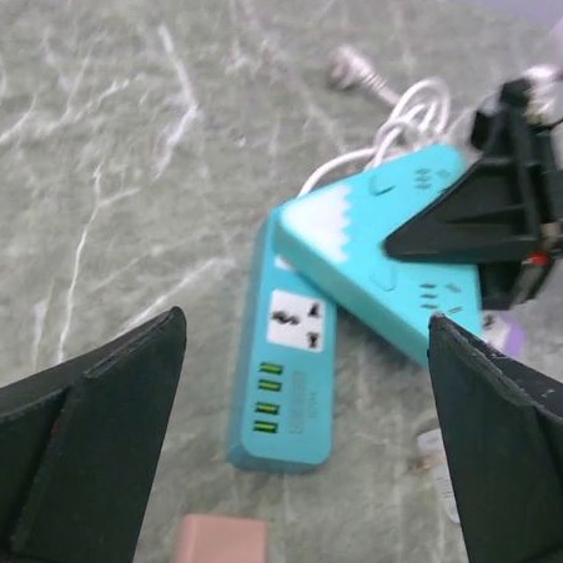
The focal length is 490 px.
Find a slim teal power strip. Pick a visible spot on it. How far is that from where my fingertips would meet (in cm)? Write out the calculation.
Where the fingertips would meet: at (305, 324), depth ≈ 14.9 cm
Slim teal power strip: at (281, 412), depth ≈ 25.4 cm
Forward = object depth - fingertip depth = 25.4 - 14.9 = 10.5 cm
Right of the fingertips ≈ -1.7 cm
Down from the fingertips ≈ 5.8 cm
Distance = sqrt(forward^2 + right^2 + down^2) = sqrt(10.5^2 + (-1.7)^2 + 5.8^2) = 12.1 cm
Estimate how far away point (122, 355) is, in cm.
10.5
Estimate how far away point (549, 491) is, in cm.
6.9
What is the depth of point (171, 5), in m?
0.42
